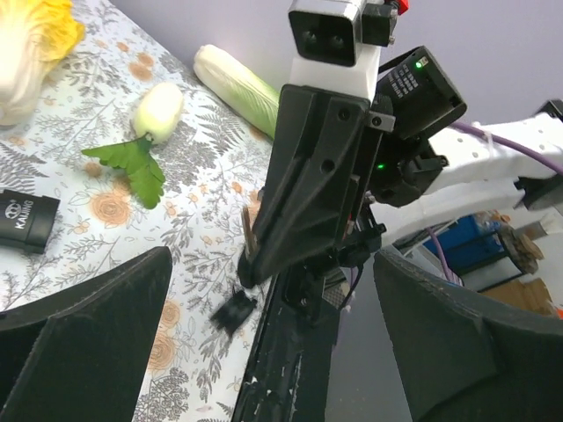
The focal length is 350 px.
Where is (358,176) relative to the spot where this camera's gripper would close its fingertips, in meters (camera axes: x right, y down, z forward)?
(0.060, -0.044, 0.090)

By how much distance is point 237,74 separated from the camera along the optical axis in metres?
0.635

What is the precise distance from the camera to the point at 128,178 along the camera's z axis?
0.446m

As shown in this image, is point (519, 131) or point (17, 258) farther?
point (519, 131)

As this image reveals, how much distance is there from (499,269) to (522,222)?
344mm

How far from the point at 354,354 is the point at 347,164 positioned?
0.418 metres

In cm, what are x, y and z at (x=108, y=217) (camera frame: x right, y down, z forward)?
(-19.3, 0.4, 40.0)

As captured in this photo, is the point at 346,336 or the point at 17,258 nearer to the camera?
the point at 17,258

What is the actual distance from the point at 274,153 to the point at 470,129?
0.256 metres

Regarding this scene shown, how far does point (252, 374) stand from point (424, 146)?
0.320 m

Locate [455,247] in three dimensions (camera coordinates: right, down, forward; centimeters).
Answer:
(127.5, 23.5, 242.0)

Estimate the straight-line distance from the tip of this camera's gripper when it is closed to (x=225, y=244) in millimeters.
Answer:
351

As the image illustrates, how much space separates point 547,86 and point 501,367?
72.6cm

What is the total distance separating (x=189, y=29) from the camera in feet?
2.134

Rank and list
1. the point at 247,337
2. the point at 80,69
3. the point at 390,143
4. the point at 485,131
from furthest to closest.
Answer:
1. the point at 80,69
2. the point at 247,337
3. the point at 485,131
4. the point at 390,143

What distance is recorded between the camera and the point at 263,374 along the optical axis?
16.67 inches

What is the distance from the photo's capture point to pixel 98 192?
409mm

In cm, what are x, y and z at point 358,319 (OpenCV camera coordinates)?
(14.5, 18.3, 59.6)

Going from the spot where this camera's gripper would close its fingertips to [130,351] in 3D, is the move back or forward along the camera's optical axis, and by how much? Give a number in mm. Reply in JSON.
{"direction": "back", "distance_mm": 40}

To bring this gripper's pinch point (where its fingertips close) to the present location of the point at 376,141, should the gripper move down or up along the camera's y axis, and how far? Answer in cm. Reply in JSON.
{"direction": "up", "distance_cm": 6.6}

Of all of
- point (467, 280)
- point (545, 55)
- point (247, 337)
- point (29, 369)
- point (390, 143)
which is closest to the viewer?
point (29, 369)

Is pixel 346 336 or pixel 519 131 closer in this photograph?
pixel 519 131

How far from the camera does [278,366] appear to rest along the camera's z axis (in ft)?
1.452

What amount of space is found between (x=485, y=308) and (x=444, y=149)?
0.313 m

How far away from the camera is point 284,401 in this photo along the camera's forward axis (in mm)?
422

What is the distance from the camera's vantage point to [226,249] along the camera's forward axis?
48.9 centimetres

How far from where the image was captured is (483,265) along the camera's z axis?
2300mm
